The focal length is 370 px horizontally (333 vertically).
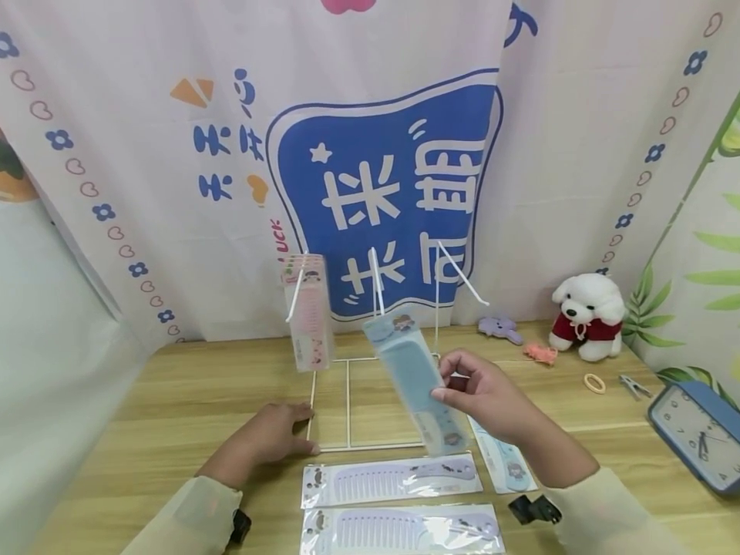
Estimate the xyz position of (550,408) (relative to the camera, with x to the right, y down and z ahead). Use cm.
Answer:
(31.7, 25.6, 65.4)

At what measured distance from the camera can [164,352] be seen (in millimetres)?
801

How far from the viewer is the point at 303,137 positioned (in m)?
0.526

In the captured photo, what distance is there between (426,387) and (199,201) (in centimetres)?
48.2

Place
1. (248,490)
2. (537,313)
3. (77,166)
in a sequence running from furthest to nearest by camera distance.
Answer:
(537,313) > (77,166) > (248,490)

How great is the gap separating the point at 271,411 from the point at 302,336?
142 mm

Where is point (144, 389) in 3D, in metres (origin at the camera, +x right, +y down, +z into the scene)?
(-0.425, 0.234, 0.695)

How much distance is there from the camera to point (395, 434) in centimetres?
60.0

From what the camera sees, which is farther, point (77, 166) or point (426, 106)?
point (77, 166)

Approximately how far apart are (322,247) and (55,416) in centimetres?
50.1

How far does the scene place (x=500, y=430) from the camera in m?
0.416

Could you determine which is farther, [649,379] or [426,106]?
[649,379]

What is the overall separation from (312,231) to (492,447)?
484 mm

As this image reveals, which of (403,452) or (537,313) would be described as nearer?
(403,452)

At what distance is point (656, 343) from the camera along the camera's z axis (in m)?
0.705

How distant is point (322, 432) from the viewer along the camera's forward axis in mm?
618

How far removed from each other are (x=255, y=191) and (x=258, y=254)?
12.8 cm

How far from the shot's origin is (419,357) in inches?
17.38

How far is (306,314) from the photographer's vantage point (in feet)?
2.028

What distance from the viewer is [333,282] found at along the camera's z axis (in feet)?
2.337

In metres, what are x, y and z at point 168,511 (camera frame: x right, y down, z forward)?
(-0.222, 0.287, 0.407)

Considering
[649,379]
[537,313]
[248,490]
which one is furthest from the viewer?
[537,313]

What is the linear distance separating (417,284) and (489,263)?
151 millimetres
